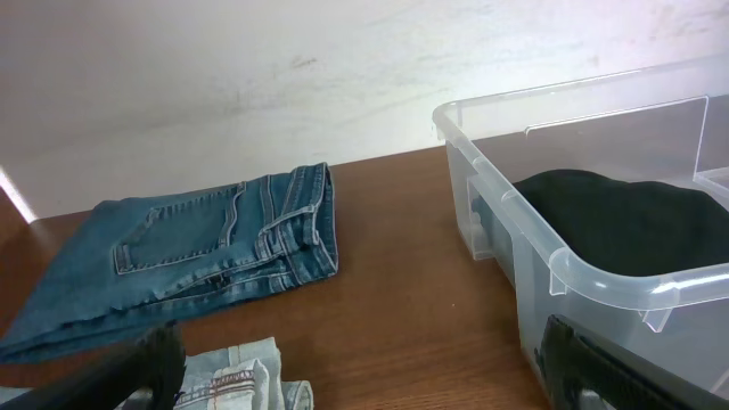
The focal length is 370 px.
Prompt: The spot at x=142, y=113 vs the spot at x=105, y=284, which is nearer the lens?
Response: The spot at x=105, y=284 is nearer.

Prompt: Compared with the spot at x=601, y=165, is the spot at x=404, y=21 closer to the camera? (Y/N)
Response: N

Prompt: What distance is the spot at x=133, y=115 from the camera at, in centimeters?
Response: I'd say 58.3 cm.

